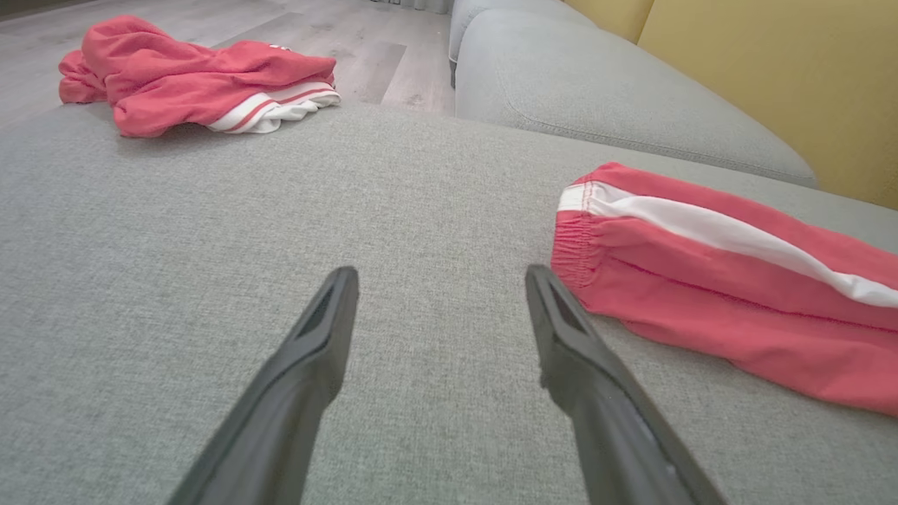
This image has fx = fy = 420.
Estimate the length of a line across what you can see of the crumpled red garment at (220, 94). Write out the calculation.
True span: about 22.8 cm
Endpoints: (61, 63), (312, 113)
Apparent span = sqrt((312 - 61)^2 + (113 - 63)^2) = 256 px
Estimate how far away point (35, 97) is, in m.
1.095
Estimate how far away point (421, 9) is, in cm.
334.0
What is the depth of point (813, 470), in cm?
17.6
